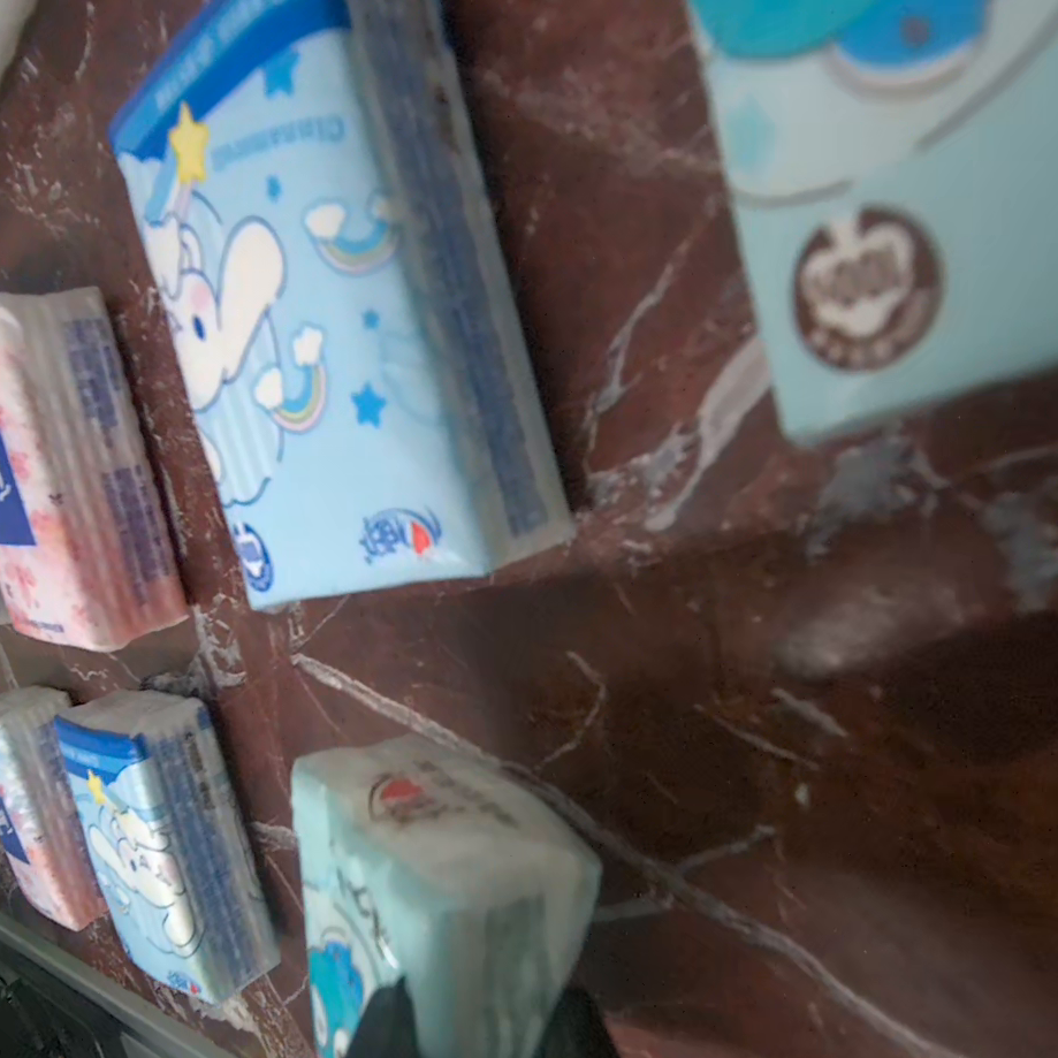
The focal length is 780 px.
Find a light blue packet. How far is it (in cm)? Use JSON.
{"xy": [290, 141], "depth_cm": 9.1}
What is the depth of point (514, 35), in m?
0.099
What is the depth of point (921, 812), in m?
0.095
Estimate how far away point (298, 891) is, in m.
0.211
